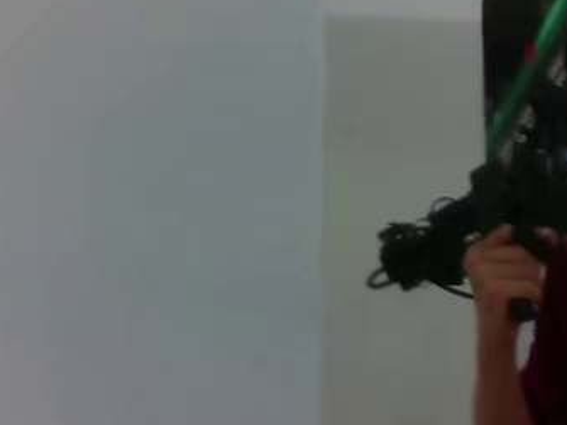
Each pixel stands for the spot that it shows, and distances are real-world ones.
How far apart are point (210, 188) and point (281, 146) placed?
74mm

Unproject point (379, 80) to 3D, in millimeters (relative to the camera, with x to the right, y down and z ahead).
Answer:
(203, -278, 2163)

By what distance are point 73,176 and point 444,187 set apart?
1.284m

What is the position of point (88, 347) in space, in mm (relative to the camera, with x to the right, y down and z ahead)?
(-159, 111, 843)

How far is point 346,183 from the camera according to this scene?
2.088m

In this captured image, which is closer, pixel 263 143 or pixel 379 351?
pixel 263 143

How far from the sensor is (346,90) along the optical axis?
2.158 metres

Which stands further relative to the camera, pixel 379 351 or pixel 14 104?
pixel 379 351

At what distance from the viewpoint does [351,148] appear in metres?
2.114

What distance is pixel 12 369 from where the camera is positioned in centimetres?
83.6

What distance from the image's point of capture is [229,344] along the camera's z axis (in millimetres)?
849

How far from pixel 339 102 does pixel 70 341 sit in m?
1.381

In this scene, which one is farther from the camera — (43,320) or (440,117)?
(440,117)

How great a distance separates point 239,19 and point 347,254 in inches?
44.83

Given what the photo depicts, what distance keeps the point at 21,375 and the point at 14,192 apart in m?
0.158

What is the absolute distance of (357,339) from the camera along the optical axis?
6.519 ft

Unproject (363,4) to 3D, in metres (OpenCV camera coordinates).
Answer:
(0.172, -0.451, 2.226)

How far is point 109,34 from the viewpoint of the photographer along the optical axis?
0.938m

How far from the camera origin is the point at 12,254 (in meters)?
0.868

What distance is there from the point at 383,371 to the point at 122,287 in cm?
117.9

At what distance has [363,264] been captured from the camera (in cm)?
203.5
